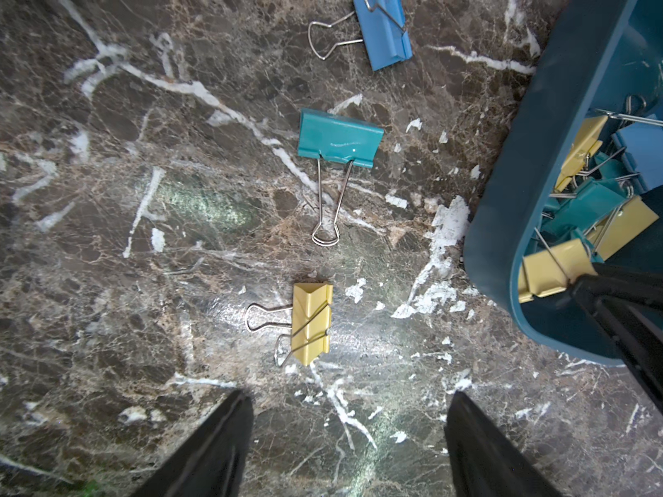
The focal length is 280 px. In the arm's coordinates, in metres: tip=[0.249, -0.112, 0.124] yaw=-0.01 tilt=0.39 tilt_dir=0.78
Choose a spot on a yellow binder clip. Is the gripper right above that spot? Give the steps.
Yellow binder clip: at (311, 309)
Going straight down, the gripper lands at: (308, 303)
Offset right in the image ~ 0.001 m
Offset up in the image ~ -0.004 m
Image right, in the arm's axes = (cos(yaw), sin(yaw)) = (cos(-0.01), sin(-0.01)) = (1.000, -0.010)
Image up, in the arm's axes = (-sin(yaw), cos(yaw)) = (0.010, 1.000)
Move = offset right * image right + offset up * image up = 0.001 * (1.000, -0.010) + (-0.004) * (0.010, 1.000) = (0.001, -0.004) m
Target = tip + move = (0.249, -0.112) + (0.001, -0.004) = (0.250, -0.116) m
Length of the move = sqrt(0.001**2 + (-0.004)**2) = 0.004 m
Lined up (within 0.02 m)? 0.004 < 0.02, so yes
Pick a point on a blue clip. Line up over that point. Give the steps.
Blue clip: at (385, 37)
Going straight down, the gripper lands at: (308, 303)
Offset right in the image ~ 0.050 m
Offset up in the image ~ 0.152 m
Image right, in the arm's axes = (cos(yaw), sin(yaw)) = (cos(-0.01), sin(-0.01)) = (1.000, -0.010)
Image up, in the arm's axes = (-sin(yaw), cos(yaw)) = (0.010, 1.000)
Move = offset right * image right + offset up * image up = 0.050 * (1.000, -0.010) + 0.152 * (0.010, 1.000) = (0.052, 0.151) m
Target = tip + move = (0.249, -0.112) + (0.052, 0.151) = (0.301, 0.039) m
Length of the move = sqrt(0.052**2 + 0.151**2) = 0.160 m
Already lined up (within 0.02 m)? 0.160 >= 0.02, so no
